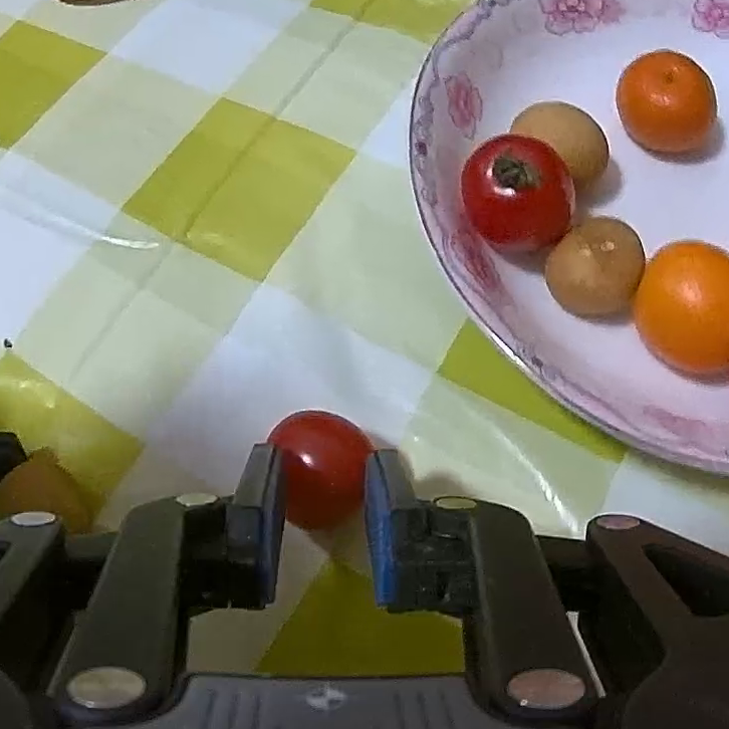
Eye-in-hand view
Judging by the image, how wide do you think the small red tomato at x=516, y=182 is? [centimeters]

2.9

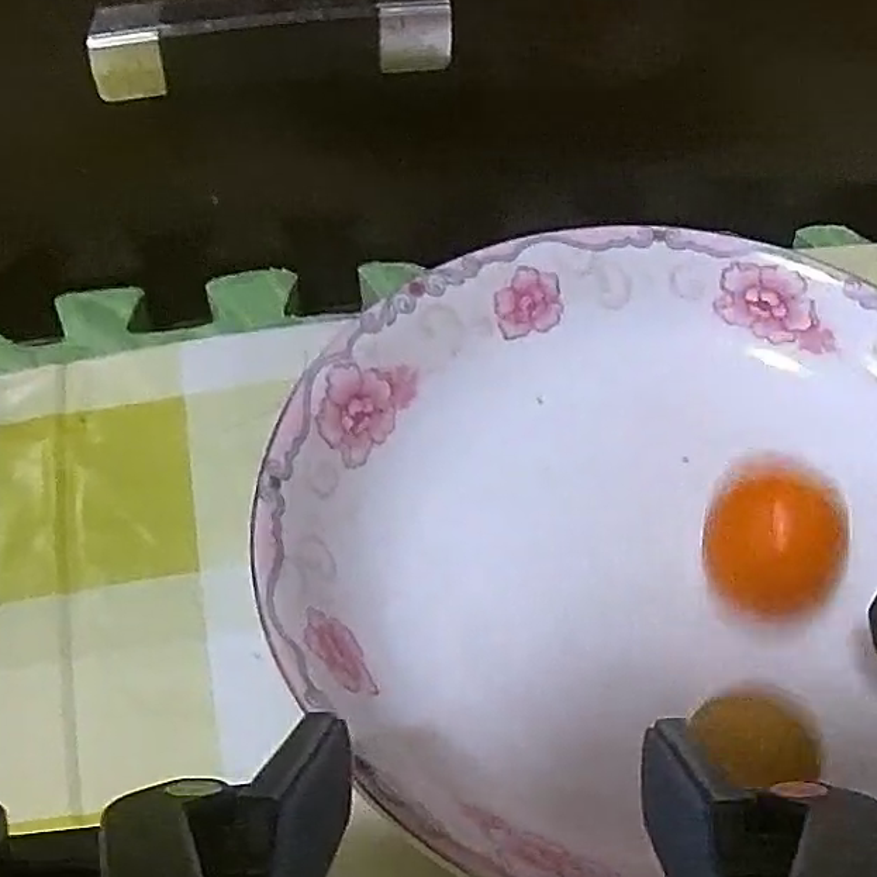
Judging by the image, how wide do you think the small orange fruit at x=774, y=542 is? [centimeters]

3.4

